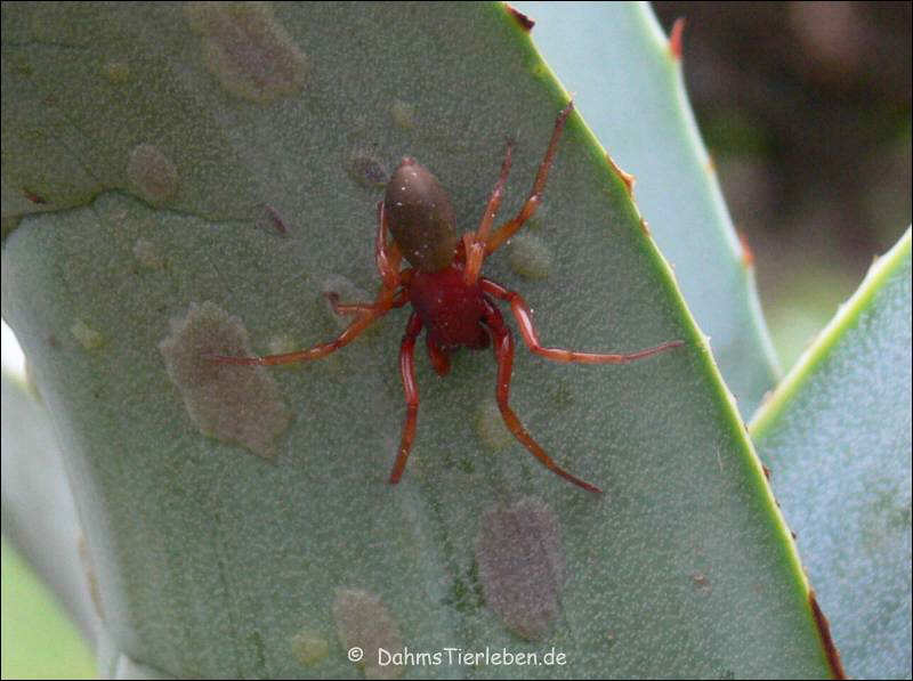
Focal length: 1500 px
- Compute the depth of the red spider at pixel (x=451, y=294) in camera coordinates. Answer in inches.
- 3.7 in
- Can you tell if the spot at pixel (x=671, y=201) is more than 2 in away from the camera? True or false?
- true
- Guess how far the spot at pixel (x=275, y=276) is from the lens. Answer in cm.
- 8.1 cm
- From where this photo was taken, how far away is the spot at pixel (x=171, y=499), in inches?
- 3.3 in
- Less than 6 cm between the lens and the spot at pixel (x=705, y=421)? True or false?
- false
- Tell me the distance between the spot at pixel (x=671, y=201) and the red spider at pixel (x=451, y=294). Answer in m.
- 0.019 m
